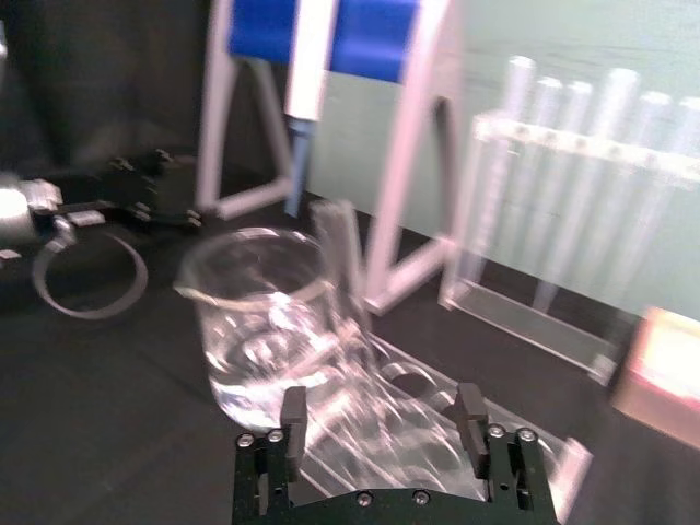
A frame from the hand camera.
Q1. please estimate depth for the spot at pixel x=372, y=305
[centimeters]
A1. 42.3 cm.

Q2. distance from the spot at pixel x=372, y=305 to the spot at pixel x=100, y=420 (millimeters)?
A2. 244 mm.

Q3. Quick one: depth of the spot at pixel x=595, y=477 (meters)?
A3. 0.290 m.

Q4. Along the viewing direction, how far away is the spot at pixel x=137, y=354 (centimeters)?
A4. 36.9 cm.

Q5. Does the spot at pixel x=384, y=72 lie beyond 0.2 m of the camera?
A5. Yes.

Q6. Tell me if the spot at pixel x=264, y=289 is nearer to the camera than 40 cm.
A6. Yes.

